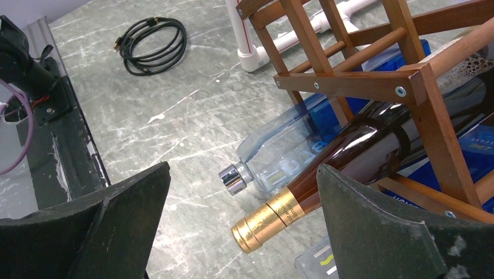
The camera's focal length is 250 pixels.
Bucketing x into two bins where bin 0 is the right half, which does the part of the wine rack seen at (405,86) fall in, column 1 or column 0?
column 0
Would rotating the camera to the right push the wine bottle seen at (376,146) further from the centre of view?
no
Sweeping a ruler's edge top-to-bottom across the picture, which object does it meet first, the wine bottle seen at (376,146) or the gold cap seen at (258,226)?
the wine bottle
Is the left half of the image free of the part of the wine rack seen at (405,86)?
yes
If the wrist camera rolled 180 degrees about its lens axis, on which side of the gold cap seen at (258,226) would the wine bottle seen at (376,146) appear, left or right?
left
